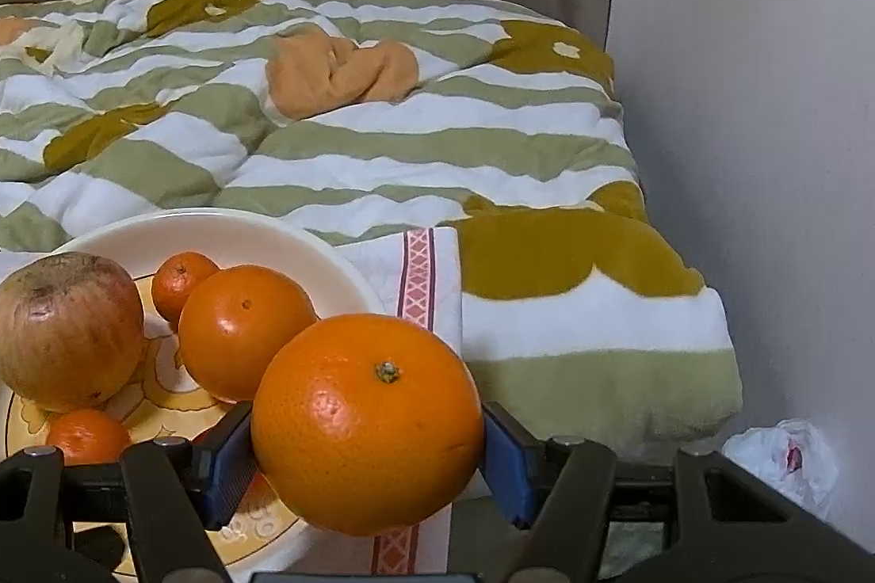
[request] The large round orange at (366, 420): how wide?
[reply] 4.9 centimeters.
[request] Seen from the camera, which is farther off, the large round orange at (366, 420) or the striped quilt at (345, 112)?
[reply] The striped quilt.
